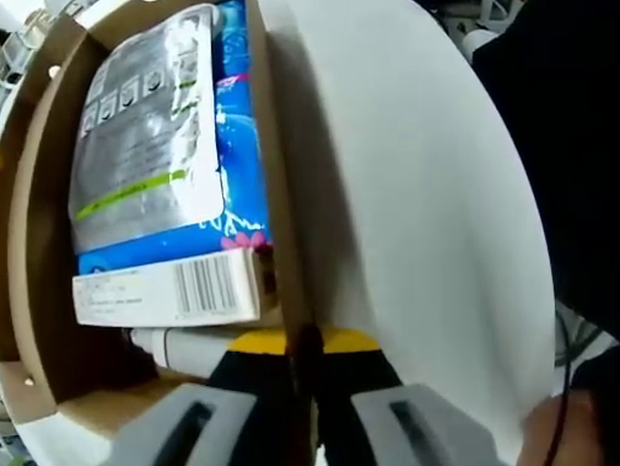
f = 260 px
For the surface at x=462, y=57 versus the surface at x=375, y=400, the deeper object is the surface at x=462, y=57.
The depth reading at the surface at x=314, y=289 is 15cm.
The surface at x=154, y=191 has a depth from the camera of 11cm.
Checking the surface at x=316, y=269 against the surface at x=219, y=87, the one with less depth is the surface at x=219, y=87.
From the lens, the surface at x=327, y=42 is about 18cm away.
